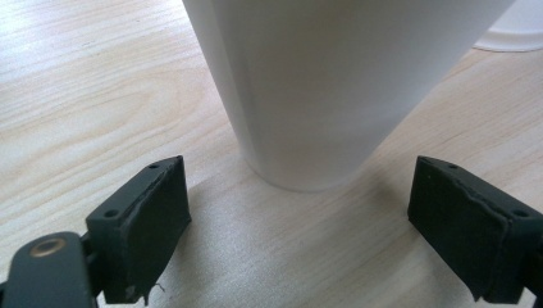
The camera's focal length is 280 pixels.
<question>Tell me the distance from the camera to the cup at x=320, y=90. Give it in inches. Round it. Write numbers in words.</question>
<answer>two inches</answer>
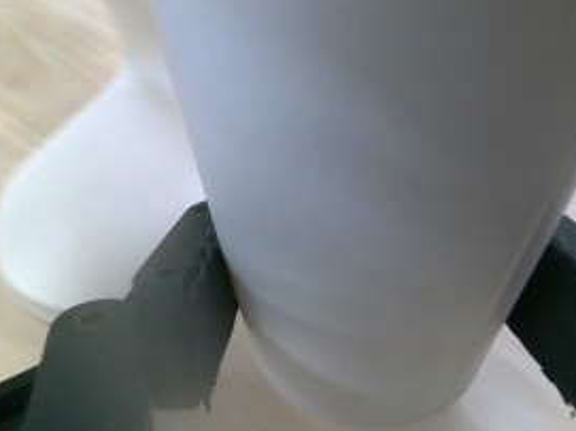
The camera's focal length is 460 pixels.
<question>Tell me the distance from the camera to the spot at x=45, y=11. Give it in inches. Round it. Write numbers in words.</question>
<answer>twelve inches</answer>
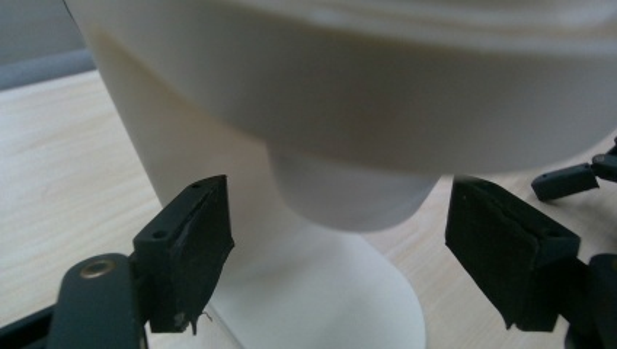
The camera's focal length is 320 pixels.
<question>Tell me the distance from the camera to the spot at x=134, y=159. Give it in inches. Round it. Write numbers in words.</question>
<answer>eleven inches</answer>
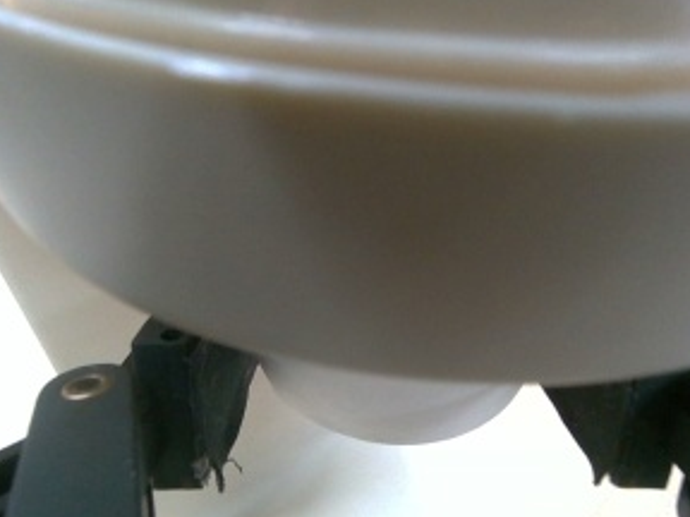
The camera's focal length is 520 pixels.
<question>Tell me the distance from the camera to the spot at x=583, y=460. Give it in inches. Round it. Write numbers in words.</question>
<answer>eight inches</answer>
